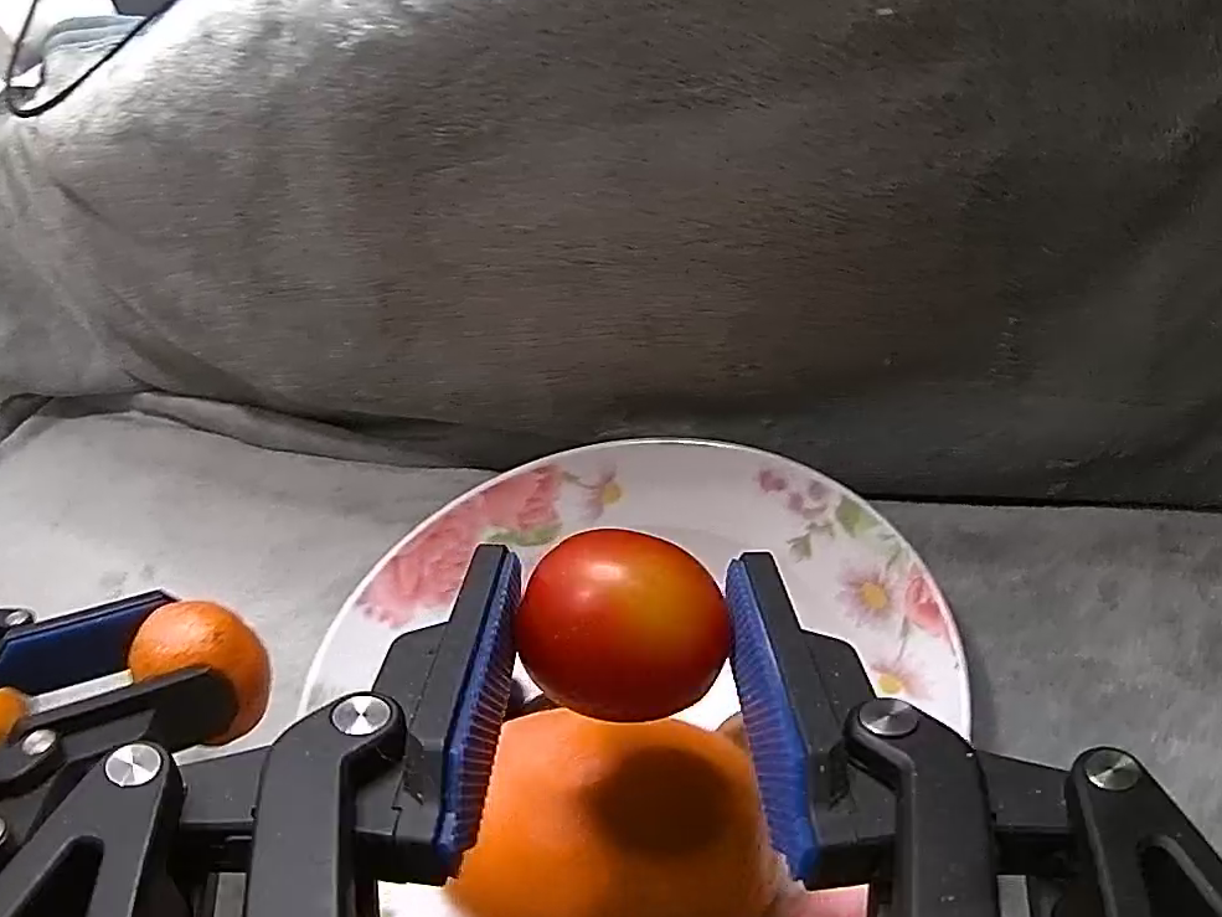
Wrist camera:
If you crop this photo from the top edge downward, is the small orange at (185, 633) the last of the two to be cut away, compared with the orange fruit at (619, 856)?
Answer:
No
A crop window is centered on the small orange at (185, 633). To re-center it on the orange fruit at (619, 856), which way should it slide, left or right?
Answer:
Right
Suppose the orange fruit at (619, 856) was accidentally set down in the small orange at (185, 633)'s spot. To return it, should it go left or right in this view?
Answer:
Right
